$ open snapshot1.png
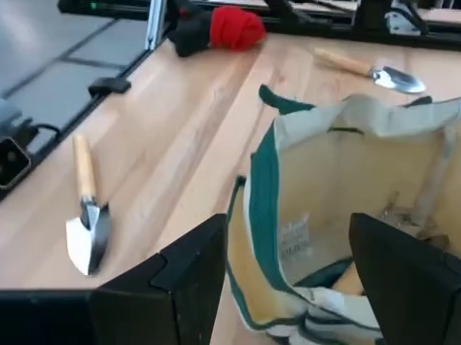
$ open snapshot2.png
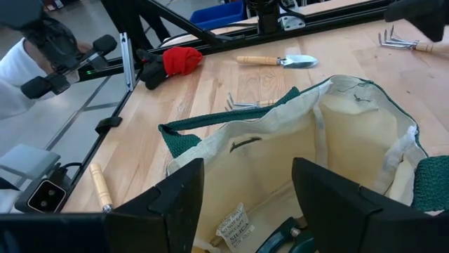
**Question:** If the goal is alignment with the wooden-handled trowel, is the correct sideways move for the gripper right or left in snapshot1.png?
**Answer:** left

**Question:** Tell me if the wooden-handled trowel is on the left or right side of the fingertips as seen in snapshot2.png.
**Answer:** right

